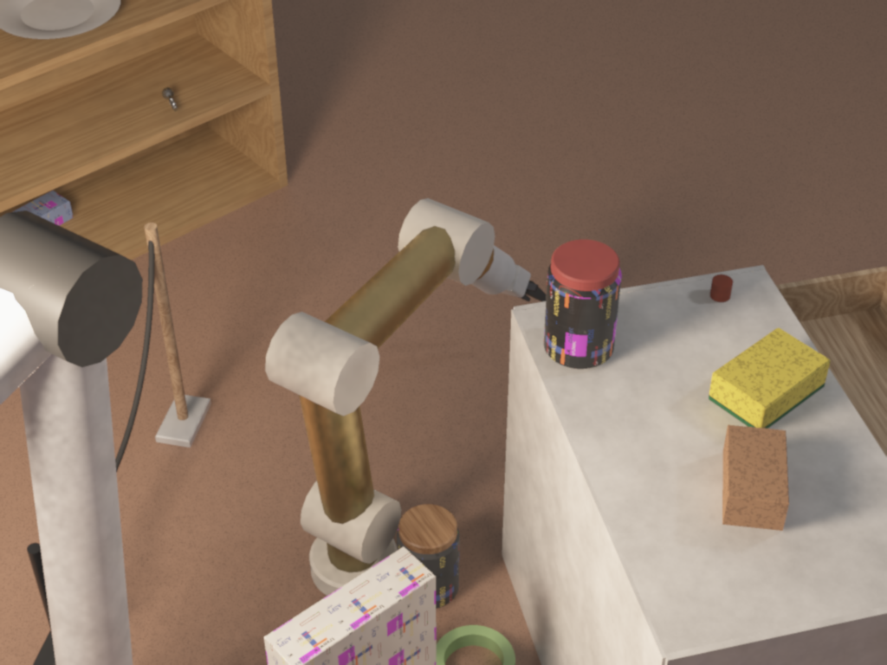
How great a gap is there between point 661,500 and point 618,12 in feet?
5.960

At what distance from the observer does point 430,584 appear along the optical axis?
161.3 centimetres

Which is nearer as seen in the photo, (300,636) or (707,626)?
(707,626)

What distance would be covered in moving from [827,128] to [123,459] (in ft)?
4.803

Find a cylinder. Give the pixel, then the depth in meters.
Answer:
(721, 288), 1.719 meters

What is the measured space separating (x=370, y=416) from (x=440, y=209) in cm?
39.3

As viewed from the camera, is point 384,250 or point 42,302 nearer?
point 42,302

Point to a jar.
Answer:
(433, 546)

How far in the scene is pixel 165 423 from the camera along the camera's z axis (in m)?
2.190

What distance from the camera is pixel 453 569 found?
191.8cm

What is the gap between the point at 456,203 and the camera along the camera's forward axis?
261.5 centimetres

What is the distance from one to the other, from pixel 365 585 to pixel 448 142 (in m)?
1.317

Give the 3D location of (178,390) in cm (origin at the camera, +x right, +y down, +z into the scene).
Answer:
(-38.7, 8.5, 215.4)

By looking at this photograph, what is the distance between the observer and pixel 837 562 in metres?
1.445

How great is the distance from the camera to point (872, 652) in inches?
56.70

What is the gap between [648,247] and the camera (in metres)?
2.522

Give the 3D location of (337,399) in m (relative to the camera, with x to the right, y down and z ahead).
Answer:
(-0.120, 0.076, 1.668)

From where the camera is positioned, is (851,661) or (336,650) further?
(336,650)

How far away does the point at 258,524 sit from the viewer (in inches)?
81.30
